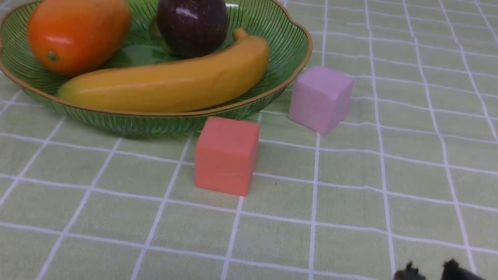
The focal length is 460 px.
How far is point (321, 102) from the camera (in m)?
0.341
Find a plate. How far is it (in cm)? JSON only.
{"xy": [158, 119], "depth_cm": 30.7}
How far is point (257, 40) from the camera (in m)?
0.379
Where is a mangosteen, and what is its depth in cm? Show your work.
Location: (192, 23)
Endpoints: (157, 29), (227, 29)
Span in the image = 227 - 157 = 70 px
True span: about 5.9 cm
Depth = focal length * true span / span in the image = 460 * 5.9 / 70 = 38.8 cm
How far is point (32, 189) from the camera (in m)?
0.292
